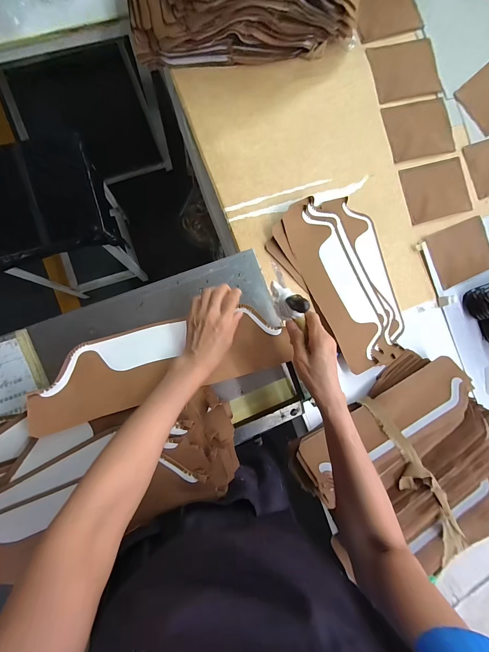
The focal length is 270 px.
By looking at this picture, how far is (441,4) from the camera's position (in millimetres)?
764

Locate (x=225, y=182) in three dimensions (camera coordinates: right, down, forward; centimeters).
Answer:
(-4.4, -33.5, 62.6)

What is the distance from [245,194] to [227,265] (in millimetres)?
245

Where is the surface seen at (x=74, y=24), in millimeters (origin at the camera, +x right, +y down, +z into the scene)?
(-438, -779, 698)

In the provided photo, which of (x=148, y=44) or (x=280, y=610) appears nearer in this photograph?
(x=280, y=610)

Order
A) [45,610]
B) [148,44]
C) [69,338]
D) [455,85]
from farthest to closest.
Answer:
[455,85] > [148,44] > [69,338] > [45,610]

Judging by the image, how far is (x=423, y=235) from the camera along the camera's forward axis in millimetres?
691

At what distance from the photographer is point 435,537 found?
0.559 metres

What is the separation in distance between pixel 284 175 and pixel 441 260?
1.525ft

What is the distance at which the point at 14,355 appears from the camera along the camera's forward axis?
0.431 meters

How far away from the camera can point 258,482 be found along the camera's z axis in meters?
0.513

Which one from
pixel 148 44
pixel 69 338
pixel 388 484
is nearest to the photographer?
pixel 69 338

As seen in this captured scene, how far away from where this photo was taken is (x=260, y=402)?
484mm

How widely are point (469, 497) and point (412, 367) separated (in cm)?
28.8

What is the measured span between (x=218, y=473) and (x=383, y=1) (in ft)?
4.012

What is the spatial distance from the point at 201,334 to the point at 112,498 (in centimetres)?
21.9

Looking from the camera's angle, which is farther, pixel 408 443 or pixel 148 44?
pixel 148 44

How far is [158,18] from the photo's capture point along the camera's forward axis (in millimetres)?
584

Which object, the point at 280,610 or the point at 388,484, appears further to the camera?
the point at 388,484

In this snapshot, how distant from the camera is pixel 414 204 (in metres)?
0.690

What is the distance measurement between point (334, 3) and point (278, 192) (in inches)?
16.10

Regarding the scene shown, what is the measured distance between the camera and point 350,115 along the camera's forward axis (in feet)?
2.265

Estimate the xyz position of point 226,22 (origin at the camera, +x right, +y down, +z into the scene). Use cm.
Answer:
(-3.9, -64.5, 57.4)
